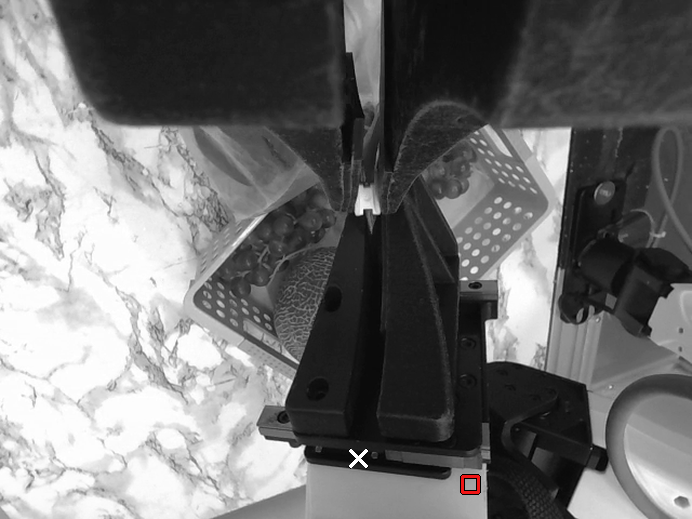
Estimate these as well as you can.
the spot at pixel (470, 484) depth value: 12.9 centimeters
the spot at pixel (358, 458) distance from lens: 14.0 centimeters
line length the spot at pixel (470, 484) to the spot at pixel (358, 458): 3.6 centimeters
